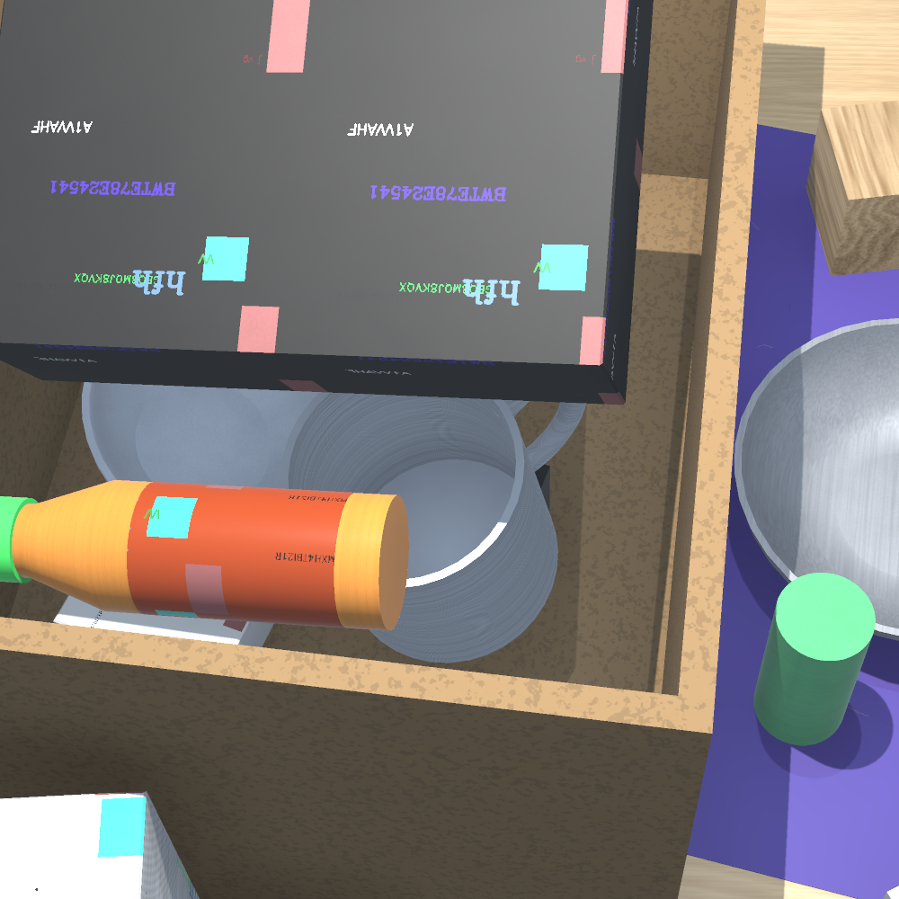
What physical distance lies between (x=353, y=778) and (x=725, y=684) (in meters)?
0.230

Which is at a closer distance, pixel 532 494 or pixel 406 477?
pixel 532 494

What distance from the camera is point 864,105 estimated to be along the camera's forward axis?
2.733 ft

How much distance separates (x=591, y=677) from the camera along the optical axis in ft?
2.430

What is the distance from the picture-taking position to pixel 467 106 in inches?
22.60

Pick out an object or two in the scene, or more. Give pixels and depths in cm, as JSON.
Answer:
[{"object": "bottle", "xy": [216, 552], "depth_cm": 59.1}]

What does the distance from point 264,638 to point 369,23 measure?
0.281 m

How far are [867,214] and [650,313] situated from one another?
0.109 m

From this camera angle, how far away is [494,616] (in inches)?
26.82

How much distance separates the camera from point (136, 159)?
596mm

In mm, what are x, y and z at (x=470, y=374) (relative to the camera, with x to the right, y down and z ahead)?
(7, -24, 581)

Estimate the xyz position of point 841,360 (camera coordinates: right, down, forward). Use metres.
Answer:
(0.174, -0.039, 0.792)

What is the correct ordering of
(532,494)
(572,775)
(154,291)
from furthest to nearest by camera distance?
(532,494), (154,291), (572,775)

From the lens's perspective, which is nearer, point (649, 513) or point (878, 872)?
point (878, 872)

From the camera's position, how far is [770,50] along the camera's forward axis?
3.055 ft

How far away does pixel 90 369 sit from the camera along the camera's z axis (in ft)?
2.062

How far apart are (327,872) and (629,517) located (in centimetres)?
22.1

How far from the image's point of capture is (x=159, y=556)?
1.950 feet
